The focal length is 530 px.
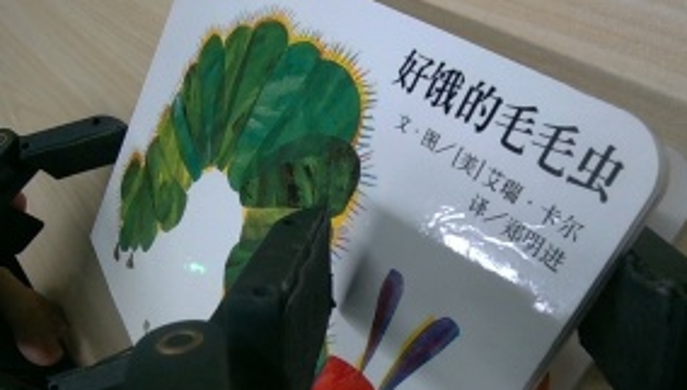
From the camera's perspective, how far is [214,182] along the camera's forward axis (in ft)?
0.572

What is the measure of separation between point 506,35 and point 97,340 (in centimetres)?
21.9

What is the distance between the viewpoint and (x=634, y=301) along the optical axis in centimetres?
7.1

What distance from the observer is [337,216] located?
0.402ft

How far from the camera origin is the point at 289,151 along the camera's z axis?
14.8 centimetres

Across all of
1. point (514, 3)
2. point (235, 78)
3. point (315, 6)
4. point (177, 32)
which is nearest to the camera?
point (514, 3)

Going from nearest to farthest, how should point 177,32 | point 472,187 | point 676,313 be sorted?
1. point 676,313
2. point 472,187
3. point 177,32

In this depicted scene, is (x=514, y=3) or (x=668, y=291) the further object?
(x=514, y=3)

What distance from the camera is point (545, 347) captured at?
81 millimetres

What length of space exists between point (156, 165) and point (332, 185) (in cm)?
9.6

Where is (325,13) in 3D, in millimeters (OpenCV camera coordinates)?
(-4, -50, 148)

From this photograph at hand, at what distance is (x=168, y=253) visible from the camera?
0.190m

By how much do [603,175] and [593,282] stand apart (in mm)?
17

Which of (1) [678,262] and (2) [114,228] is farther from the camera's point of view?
(2) [114,228]

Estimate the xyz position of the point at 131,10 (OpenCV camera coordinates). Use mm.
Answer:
(-96, -84, 256)

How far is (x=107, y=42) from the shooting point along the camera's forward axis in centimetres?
26.9

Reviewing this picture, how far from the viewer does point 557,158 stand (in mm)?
84

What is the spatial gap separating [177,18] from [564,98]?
0.545 feet

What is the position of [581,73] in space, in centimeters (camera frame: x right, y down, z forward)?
(5.3, -2.7, 11.2)

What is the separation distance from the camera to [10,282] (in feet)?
0.847

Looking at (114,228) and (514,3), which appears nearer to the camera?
(514,3)

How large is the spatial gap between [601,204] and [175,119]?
15.6cm
